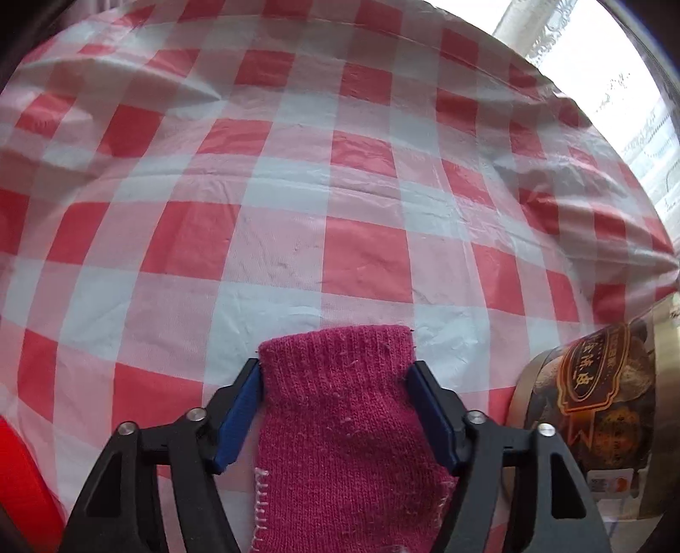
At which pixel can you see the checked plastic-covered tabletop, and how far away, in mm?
(298, 170), 178 mm

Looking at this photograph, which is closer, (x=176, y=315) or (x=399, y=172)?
(x=176, y=315)

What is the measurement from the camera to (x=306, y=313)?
137 mm

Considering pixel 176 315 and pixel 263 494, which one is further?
pixel 176 315

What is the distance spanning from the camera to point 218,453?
0.204 ft

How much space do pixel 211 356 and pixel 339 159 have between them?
171 millimetres

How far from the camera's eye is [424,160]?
0.712ft

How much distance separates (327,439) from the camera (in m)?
0.100

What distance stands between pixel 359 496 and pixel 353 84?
0.336 meters

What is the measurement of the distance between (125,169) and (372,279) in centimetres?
22.1

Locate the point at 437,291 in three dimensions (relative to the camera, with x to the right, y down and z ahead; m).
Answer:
(0.065, -0.001, 0.160)

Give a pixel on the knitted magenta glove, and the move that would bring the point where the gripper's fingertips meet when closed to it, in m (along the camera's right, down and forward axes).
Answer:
(340,426), offset (0.003, 0.021, -0.031)

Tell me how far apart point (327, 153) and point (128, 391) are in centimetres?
21.5

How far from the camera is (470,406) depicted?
13.3 centimetres

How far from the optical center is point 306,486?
0.091 meters

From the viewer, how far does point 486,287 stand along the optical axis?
171mm

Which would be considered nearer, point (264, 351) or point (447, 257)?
point (264, 351)

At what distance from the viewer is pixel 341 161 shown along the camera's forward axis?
0.192 metres

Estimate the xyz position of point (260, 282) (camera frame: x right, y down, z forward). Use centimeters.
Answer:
(-4.0, -0.6, 13.9)
